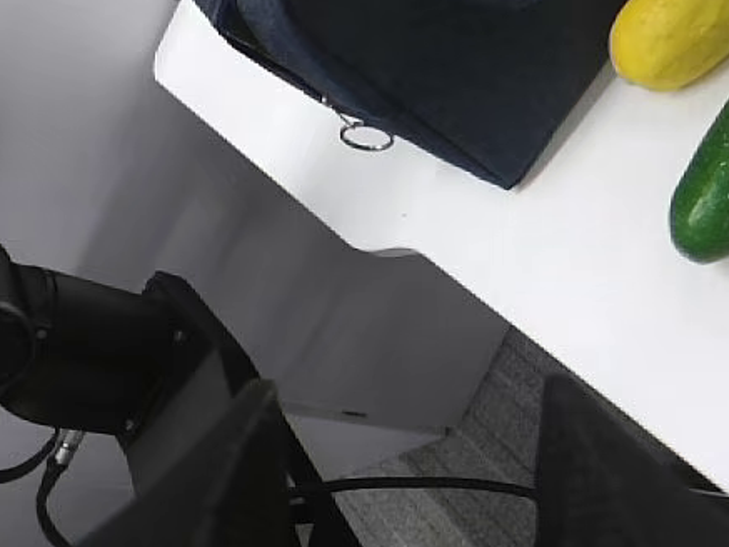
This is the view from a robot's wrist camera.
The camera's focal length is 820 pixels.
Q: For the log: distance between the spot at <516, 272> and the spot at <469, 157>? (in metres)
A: approx. 0.064 metres
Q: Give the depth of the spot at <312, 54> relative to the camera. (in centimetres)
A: approx. 32.8 centimetres
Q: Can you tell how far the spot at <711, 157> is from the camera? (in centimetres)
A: approx. 31.1 centimetres
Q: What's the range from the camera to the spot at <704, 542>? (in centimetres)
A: approx. 7.6 centimetres
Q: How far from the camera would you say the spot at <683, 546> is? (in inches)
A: approx. 3.0 inches
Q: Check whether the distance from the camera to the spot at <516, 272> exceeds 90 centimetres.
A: no
